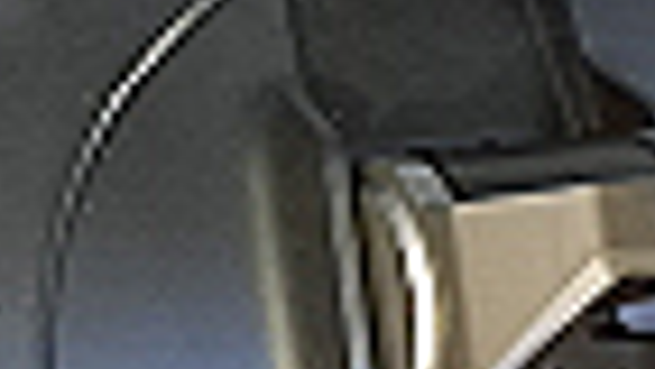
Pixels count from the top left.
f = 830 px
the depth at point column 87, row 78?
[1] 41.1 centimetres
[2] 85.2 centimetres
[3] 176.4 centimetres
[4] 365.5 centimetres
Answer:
[1] 41.1 centimetres
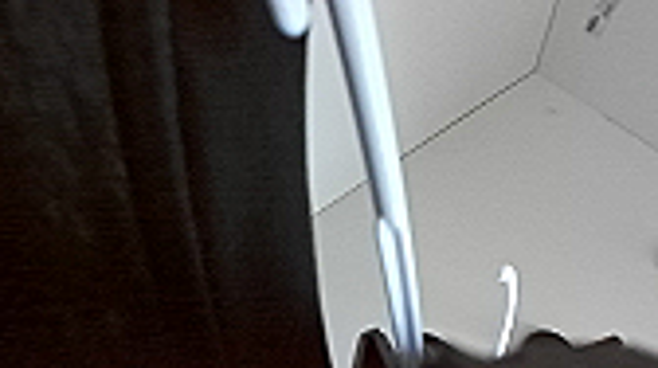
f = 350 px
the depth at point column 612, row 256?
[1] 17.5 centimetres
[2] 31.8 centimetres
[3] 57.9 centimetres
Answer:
[2] 31.8 centimetres
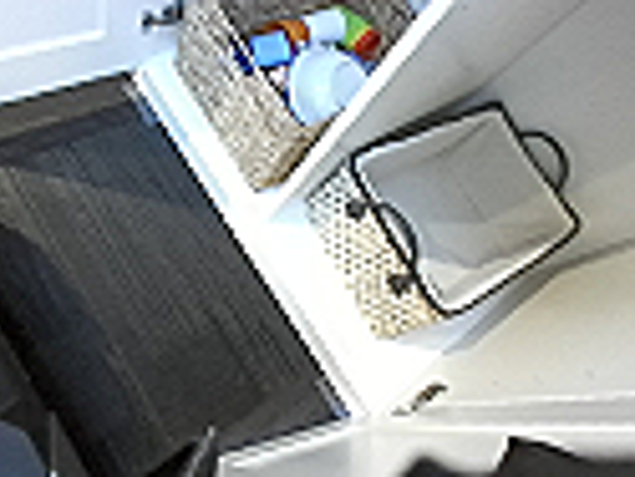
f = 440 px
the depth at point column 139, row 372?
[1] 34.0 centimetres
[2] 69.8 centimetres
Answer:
[2] 69.8 centimetres
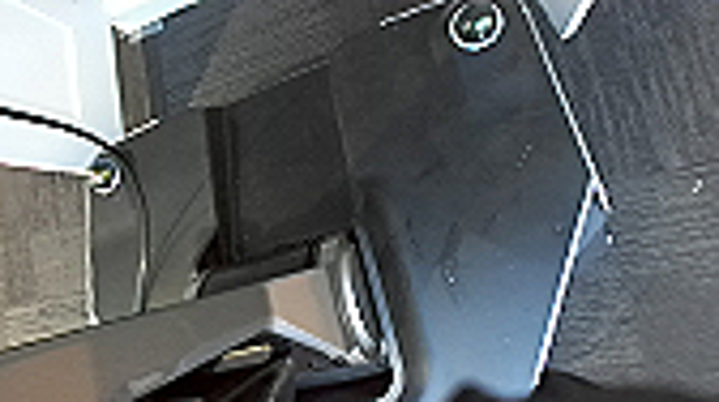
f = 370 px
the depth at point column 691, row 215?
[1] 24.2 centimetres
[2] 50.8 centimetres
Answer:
[2] 50.8 centimetres
